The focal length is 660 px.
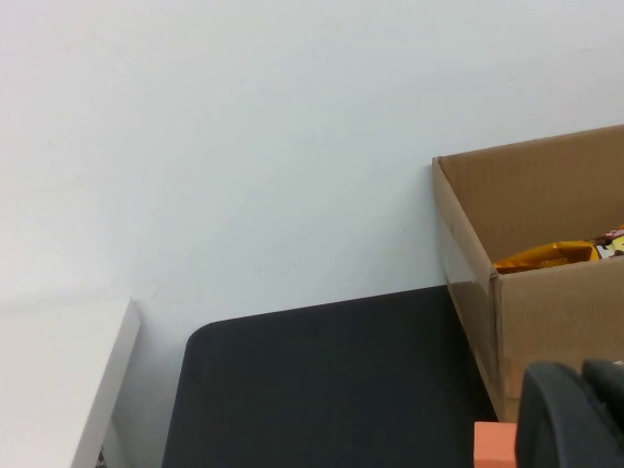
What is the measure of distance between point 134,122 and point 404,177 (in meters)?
0.267

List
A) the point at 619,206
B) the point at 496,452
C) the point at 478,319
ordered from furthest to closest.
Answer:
the point at 619,206, the point at 478,319, the point at 496,452

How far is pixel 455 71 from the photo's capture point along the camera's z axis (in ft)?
2.012

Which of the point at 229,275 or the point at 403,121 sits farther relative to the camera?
the point at 229,275

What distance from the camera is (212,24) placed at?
58.5 cm

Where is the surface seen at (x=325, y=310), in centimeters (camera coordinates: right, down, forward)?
(1.5, 8.4, 71.9)

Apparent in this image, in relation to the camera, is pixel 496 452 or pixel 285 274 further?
pixel 285 274

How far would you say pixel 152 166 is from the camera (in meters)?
0.648

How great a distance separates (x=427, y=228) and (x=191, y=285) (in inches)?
10.25

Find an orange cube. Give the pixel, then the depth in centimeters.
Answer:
(493, 457), 46.5 centimeters

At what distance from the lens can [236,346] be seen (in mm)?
691

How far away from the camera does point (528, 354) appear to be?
1.556 feet

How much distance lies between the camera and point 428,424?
0.550 meters

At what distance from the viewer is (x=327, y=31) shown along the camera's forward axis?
1.940 feet

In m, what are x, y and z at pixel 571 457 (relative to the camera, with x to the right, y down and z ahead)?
(0.032, 0.028, 0.081)

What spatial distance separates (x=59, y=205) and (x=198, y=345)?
0.202 m

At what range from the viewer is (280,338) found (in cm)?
68.8

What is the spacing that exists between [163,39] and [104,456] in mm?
443
